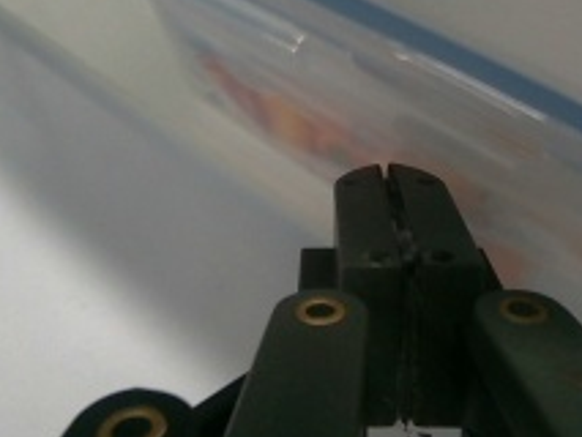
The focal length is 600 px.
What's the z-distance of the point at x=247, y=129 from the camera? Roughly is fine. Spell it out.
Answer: seven inches
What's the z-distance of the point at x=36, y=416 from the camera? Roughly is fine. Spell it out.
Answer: six inches
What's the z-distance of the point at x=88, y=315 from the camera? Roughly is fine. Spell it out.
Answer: six inches
